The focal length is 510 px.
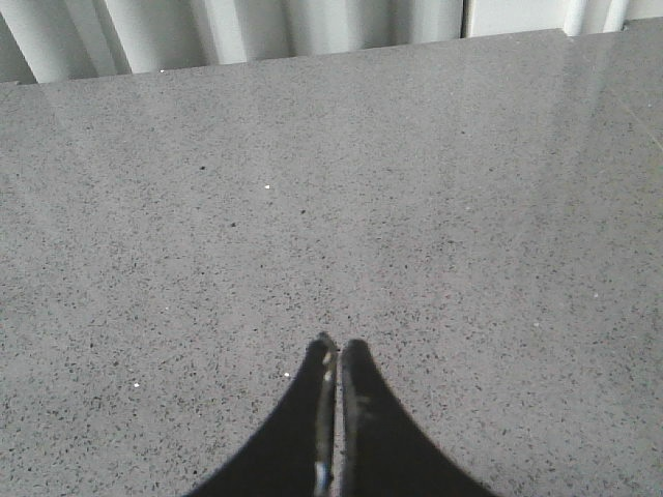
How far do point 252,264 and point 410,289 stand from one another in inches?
4.88

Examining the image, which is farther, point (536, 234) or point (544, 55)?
point (544, 55)

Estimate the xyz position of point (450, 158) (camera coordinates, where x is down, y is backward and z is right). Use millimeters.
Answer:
(-72, -468, 106)

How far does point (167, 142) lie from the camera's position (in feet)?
1.724

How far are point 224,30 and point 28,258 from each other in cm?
35.2

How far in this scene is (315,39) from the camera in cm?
63.7

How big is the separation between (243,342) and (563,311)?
0.706ft

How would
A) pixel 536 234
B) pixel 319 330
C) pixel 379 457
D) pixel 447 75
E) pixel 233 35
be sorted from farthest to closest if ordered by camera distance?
pixel 233 35 > pixel 447 75 > pixel 536 234 > pixel 319 330 > pixel 379 457

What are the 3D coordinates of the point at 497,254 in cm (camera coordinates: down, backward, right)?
(1.3, -38.1, 12.2)

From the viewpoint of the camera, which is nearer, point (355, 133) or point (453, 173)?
point (453, 173)

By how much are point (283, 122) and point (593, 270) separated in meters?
0.327

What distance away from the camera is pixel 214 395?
31.8cm

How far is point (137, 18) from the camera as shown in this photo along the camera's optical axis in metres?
0.602

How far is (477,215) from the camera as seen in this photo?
16.24 inches

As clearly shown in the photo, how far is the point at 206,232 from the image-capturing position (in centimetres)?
42.5

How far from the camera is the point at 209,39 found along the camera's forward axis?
634 millimetres

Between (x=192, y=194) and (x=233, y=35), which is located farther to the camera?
(x=233, y=35)

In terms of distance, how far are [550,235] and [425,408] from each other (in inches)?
6.91

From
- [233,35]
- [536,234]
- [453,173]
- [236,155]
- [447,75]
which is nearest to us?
[536,234]

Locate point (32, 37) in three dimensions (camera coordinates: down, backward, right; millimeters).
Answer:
(-242, -619, -367)

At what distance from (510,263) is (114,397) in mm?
285

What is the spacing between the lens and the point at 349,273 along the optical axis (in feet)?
1.247

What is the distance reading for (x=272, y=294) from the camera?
1.217 ft
